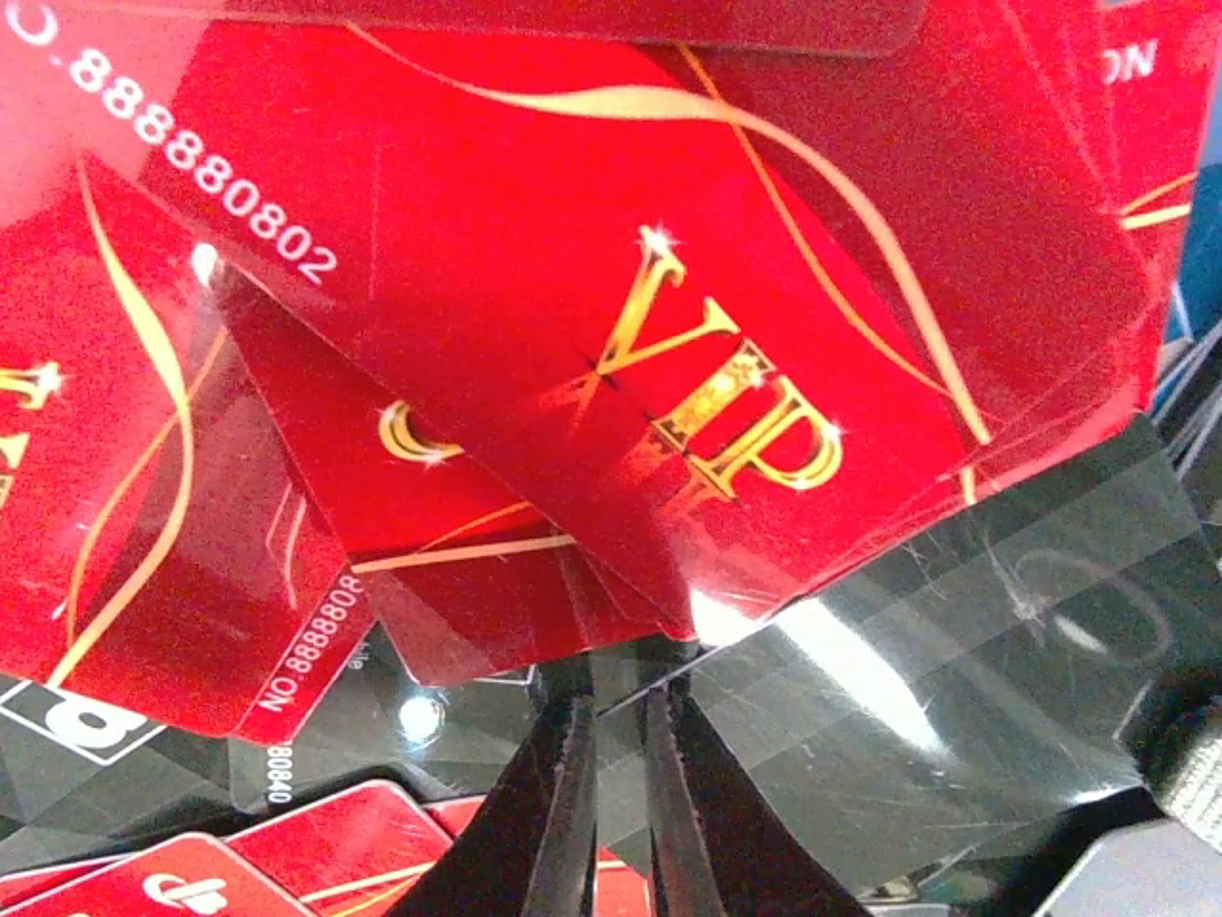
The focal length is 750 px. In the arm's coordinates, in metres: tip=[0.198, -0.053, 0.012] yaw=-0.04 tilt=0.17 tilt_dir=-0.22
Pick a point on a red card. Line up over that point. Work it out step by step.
Red card: at (188, 874)
Where the gripper would land: (623, 737)
Error right in the image ≈ -0.057 m
Error up in the image ≈ -0.017 m
Image right, in the arm's axes = (cos(yaw), sin(yaw)) = (cos(-0.04), sin(-0.04)) = (0.999, -0.040)
Image up, in the arm's axes = (-sin(yaw), cos(yaw)) = (0.040, 0.999)
Move = error right · image right + error up · image up = -0.057 · (0.999, -0.040) + (-0.017) · (0.040, 0.999) = (-0.058, -0.015) m
Target = tip + move = (0.198, -0.053) + (-0.058, -0.015) = (0.140, -0.068) m
Length of the move = √((-0.058)² + (-0.015)²) = 0.060 m
Lined up before the move (within 0.02 m)? 0.060 ≥ 0.02, so no
